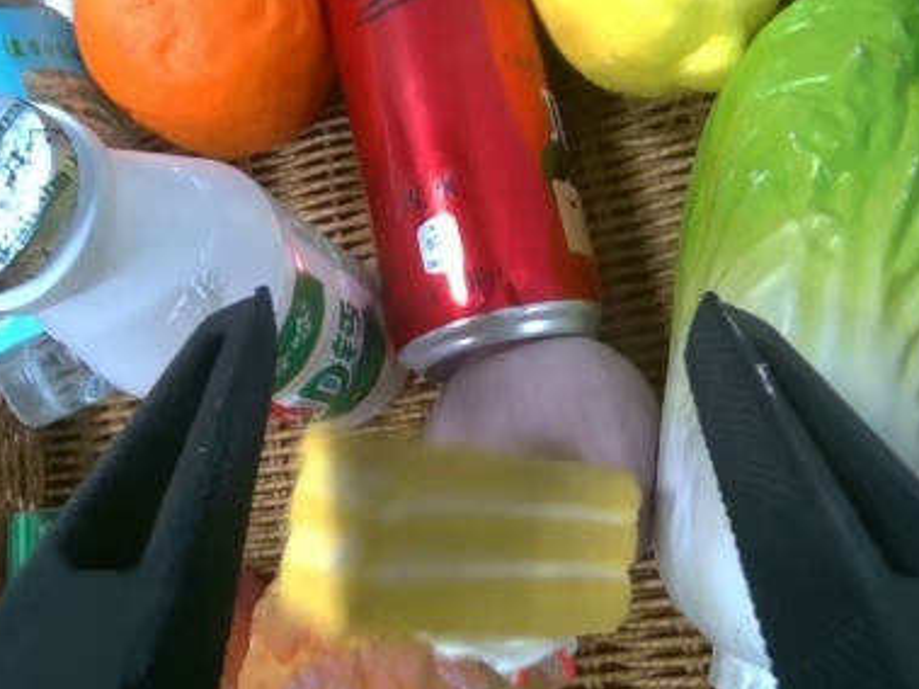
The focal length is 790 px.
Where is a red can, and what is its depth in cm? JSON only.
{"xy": [488, 272], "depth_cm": 18.8}
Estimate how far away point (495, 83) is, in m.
0.200
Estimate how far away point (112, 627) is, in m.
0.072
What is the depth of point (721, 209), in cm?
16.4
